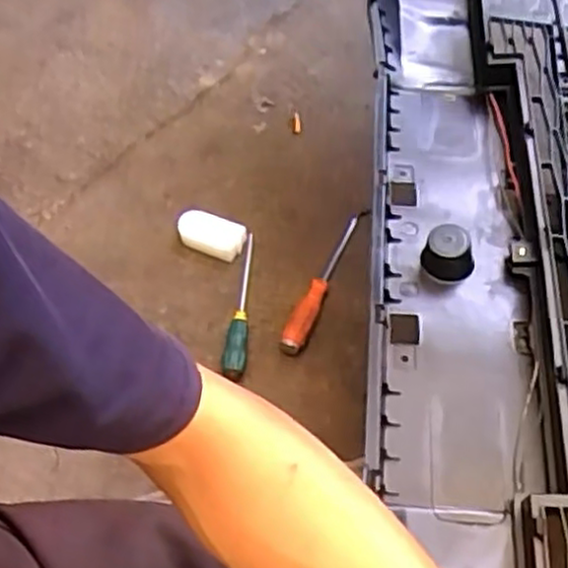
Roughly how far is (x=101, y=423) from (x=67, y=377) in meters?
0.037

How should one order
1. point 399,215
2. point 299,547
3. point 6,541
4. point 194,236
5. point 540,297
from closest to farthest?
1. point 299,547
2. point 6,541
3. point 540,297
4. point 399,215
5. point 194,236

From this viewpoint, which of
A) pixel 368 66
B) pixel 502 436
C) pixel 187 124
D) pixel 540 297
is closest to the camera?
pixel 502 436

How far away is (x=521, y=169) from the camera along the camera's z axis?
799 mm

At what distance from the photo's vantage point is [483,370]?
2.196 feet

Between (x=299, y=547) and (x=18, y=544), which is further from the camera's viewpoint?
(x=18, y=544)

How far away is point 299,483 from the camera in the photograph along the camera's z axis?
0.351 metres

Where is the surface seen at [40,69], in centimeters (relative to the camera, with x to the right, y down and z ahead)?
(-38.5, -34.0, 118.7)

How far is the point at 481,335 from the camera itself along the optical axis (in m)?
0.694

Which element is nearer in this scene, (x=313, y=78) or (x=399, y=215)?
(x=399, y=215)

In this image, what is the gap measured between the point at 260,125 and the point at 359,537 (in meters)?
1.036

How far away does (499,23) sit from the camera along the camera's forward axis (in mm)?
881

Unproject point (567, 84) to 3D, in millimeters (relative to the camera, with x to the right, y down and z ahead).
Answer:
(323, -228, 825)

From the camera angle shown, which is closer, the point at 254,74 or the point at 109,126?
the point at 109,126

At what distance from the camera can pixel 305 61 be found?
1330 millimetres

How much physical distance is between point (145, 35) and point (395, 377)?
0.959m

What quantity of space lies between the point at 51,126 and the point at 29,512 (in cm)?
82.2

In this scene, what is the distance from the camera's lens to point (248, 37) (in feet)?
4.441

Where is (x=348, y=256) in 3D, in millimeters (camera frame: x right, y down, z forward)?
(96, -40, 1091)

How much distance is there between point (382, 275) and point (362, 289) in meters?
0.320

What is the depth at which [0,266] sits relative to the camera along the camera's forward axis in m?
0.275

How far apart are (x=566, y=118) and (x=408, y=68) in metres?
0.206

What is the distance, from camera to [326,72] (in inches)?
52.73
